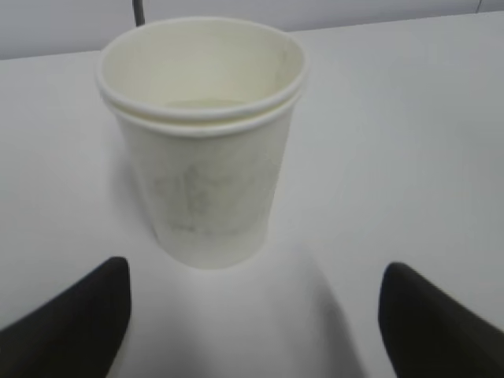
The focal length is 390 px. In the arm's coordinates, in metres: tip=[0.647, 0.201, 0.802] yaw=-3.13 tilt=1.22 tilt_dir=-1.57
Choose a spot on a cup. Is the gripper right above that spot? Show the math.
Cup: pixel (205, 157)
Going straight down, the gripper lands at: (255, 331)
Error right in the image ≈ -0.017 m
Error up in the image ≈ 0.018 m
Image right, in the arm's axes = (cos(yaw), sin(yaw)) = (cos(-3.13), sin(-3.13)) = (-1.000, -0.012)
Image up, in the arm's axes = (-sin(yaw), cos(yaw)) = (0.012, -1.000)
Move = error right × image right + error up × image up = -0.017 × (-1.000, -0.012) + 0.018 × (0.012, -1.000) = (0.017, -0.018) m
New position = tip + move = (0.647, 0.201) + (0.017, -0.018) = (0.664, 0.183) m
Length of the move = √(0.017² + (-0.018)²) = 0.025 m
Lined up (within 0.02 m)? 0.025 ≥ 0.02, so no
